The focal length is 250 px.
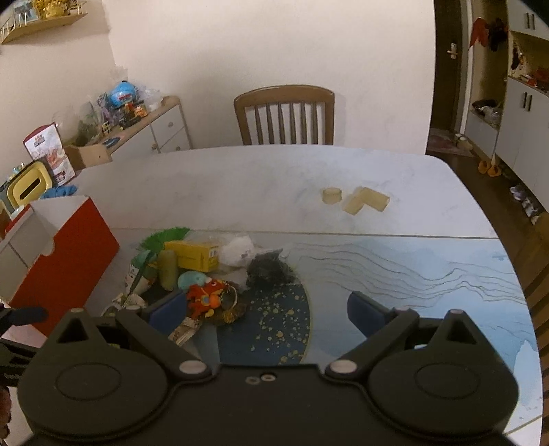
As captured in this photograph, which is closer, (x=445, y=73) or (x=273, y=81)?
(x=273, y=81)

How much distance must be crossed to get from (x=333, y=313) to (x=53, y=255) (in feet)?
1.173

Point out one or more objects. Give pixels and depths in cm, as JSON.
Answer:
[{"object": "dark blue mat", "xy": [271, 326], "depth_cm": 25.6}, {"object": "wooden chair", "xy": [284, 115], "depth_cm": 109.9}, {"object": "orange toy", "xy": [206, 298], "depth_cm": 26.6}]

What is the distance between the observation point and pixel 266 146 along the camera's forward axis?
57.2 cm

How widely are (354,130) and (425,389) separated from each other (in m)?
1.272

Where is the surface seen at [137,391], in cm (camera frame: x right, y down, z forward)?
(-2.9, 3.5, 4.3)

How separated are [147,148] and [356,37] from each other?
3.329 ft

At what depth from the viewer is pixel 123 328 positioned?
0.073 meters

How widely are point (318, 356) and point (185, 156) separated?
0.559 m

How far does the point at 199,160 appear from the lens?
0.569 meters

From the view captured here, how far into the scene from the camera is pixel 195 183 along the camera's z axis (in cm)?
49.6

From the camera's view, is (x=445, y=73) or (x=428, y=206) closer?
(x=428, y=206)

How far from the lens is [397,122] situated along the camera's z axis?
3.453 feet

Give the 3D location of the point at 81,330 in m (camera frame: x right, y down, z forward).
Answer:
(-0.067, 0.035, 0.068)

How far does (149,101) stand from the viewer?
3.288 feet

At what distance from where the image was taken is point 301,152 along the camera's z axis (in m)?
0.532

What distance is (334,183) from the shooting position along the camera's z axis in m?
0.430

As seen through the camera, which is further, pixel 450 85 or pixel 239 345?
pixel 450 85
